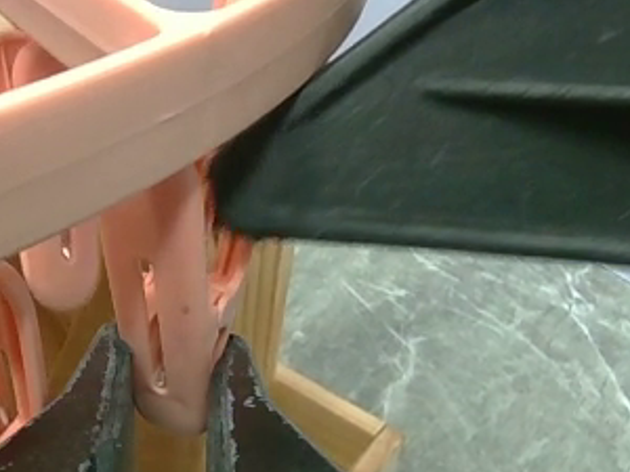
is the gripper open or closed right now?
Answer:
it's closed on a pink plastic piece.
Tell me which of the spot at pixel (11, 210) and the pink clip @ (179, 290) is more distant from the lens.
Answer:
the pink clip @ (179, 290)
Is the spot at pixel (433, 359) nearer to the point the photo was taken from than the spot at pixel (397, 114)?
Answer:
no
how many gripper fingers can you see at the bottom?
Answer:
there are two gripper fingers.
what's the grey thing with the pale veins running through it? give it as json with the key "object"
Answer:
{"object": "marble-look surface"}
